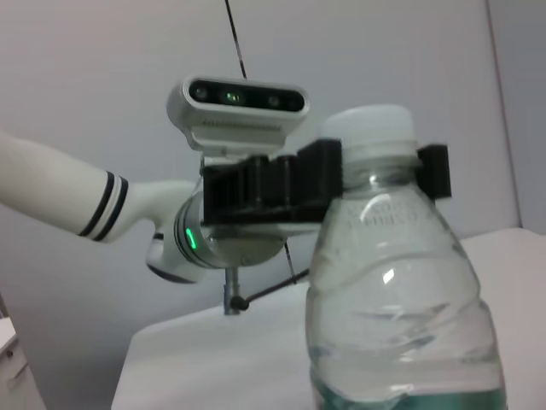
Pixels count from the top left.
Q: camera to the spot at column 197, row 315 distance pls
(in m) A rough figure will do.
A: I'd estimate 0.74 m.
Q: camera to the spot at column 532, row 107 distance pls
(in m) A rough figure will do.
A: I'd estimate 0.69 m.
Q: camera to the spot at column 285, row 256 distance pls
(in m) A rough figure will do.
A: I'd estimate 0.80 m.
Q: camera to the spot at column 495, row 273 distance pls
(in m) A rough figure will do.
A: I'd estimate 0.66 m.
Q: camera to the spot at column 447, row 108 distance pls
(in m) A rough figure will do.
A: I'd estimate 0.76 m.
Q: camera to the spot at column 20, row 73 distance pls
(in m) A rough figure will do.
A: I'd estimate 0.71 m.
